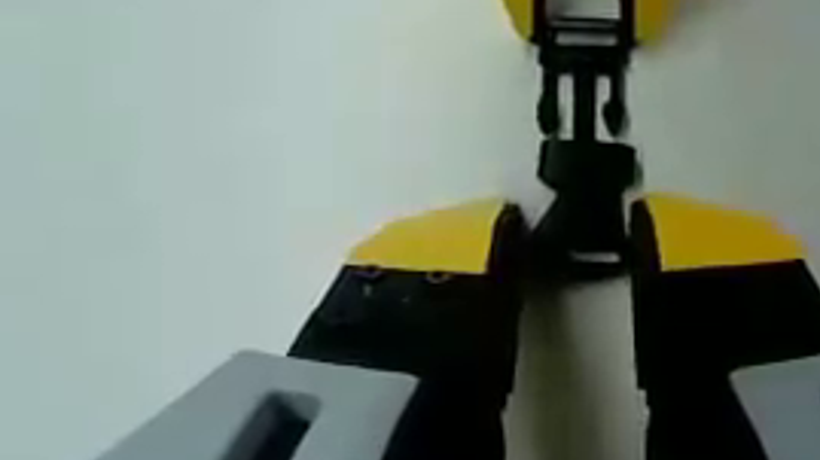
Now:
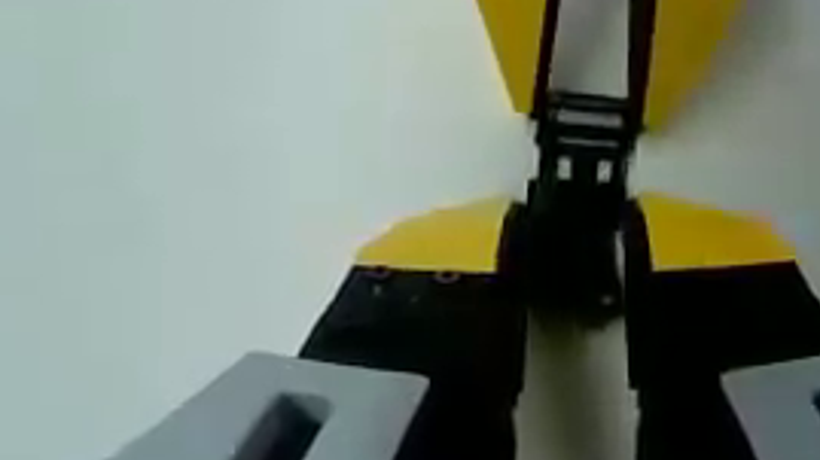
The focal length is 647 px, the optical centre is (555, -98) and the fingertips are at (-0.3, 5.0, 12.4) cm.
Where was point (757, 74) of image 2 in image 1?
[738, 2]
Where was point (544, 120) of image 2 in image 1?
[544, 43]
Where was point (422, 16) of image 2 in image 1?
[418, 0]
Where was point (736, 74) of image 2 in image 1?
out of view
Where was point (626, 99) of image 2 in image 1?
[618, 18]
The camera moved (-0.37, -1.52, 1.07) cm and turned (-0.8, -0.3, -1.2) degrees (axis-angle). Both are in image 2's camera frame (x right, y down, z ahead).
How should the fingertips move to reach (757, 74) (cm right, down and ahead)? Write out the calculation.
In image 1: (738, 2)
Lens distortion: too large to triangulate
Depth ≈ 15.0 cm
Right of the camera ≈ 5.0 cm
Down from the camera ≈ 4.2 cm
From the fingertips = (right, down, depth) − fingertips = (5.0, 4.2, 15.0) − (-0.3, 5.0, 12.4) = (5.3, -0.8, 2.6) cm
Between the fingers? no
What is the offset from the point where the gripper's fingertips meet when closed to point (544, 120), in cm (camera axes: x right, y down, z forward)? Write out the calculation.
In image 1: (544, 43)
Lens distortion: small
With the camera's turn undone = (544, 43) rotated by (0.8, 0.3, 1.2) degrees = (545, 33)
Parallax in y = 33 − 120 = -87 px
Pixels from centre = 33 − (-98) = 131 px
Depth = (focal length × move down − pixels from centre × move ahead) ÷ parallax = (647 × (-1.52) − 131 × 1.07) ÷ (-87) = (-983.44 − 140.17) ÷ (-87) = -1123.61 ÷ (-87) = 12.9 cm
Right of the camera ≈ -0.2 cm
Down from the camera ≈ 4.5 cm
From the fingertips = (right, down, depth) − fingertips = (-0.2, 4.5, 12.9) − (-0.3, 5.0, 12.4) = (0.1, -0.5, 0.5) cm
Between the fingers? yes
